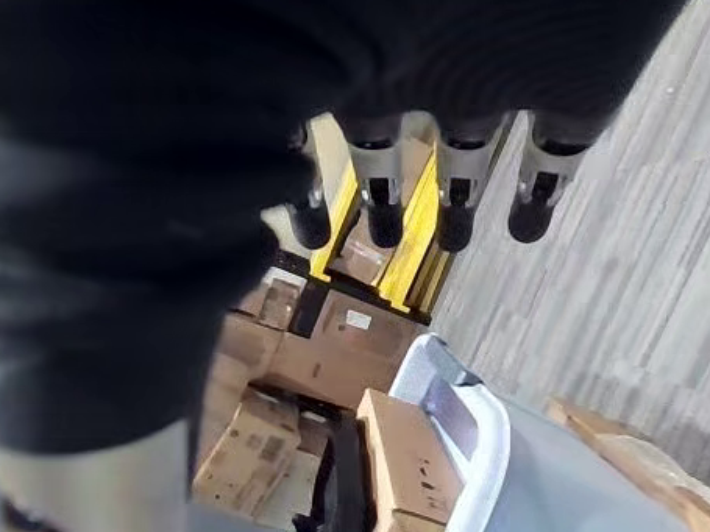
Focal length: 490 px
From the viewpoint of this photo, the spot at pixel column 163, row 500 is 85 mm away.
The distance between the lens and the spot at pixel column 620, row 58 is 86 mm.
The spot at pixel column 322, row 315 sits 2028 mm from the camera.
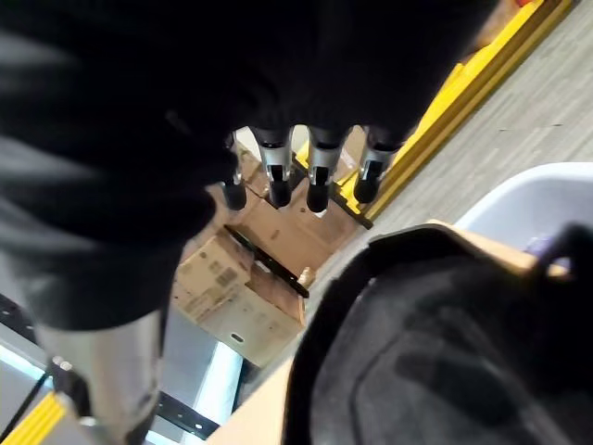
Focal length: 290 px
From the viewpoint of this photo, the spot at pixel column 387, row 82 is 77 mm away.
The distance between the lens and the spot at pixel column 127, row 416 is 154 mm.
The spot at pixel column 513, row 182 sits 253 mm from the camera.
